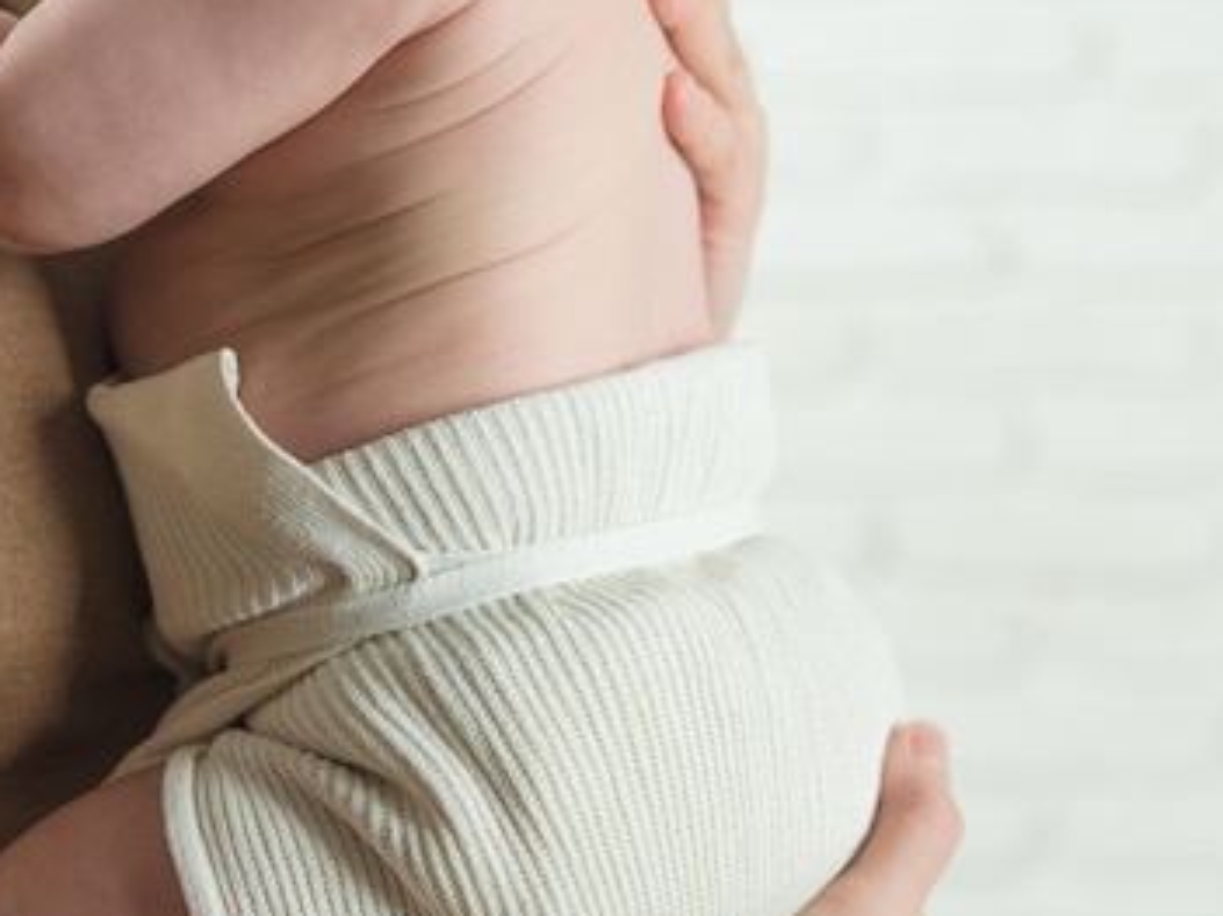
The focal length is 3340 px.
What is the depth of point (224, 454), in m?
0.95
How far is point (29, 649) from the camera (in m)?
0.96
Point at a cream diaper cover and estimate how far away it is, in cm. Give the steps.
Pixel: (496, 701)
Endpoints: (155, 618), (872, 785)
Size in the image = √((872 - 155)² + (785 - 618)²) = 736 px
True size ≈ 21.0 cm
Distance = focal length · true size / size in the image = 3340 · 21.0 / 736 = 95.3 cm
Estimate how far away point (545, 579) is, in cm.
96.2
